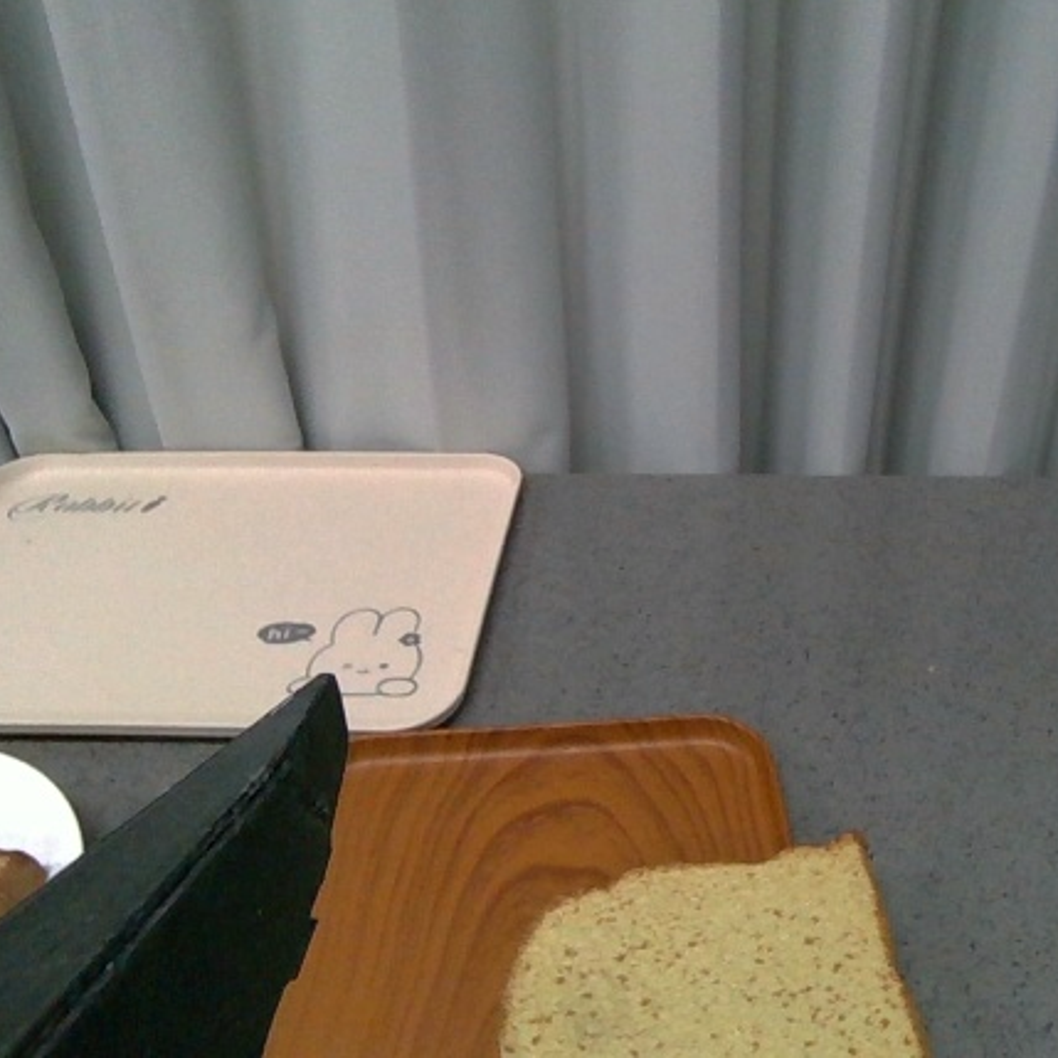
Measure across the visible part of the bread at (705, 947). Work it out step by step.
Actual size ≈ 13.5 cm
Edge pixels: (524, 947), (891, 947)
Size in the image = 891 - 524 = 367 px
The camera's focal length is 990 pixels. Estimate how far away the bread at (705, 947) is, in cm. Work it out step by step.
Distance from the camera = focal length × actual size / size in the image = 990 × 13.5 / 367 = 36.4 cm
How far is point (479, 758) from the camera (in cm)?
47.0
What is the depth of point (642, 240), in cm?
62.3
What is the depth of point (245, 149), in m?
0.601
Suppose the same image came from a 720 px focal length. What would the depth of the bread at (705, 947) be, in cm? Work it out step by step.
Distance from the camera = focal length × actual size / size in the image = 720 × 13.5 / 367 = 26.5 cm
